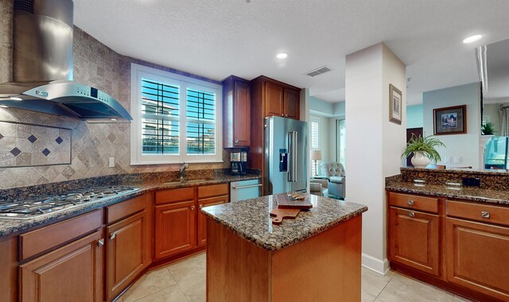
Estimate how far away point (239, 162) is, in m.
3.422
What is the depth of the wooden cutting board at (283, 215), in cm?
117.5
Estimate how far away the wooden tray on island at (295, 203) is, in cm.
134.5
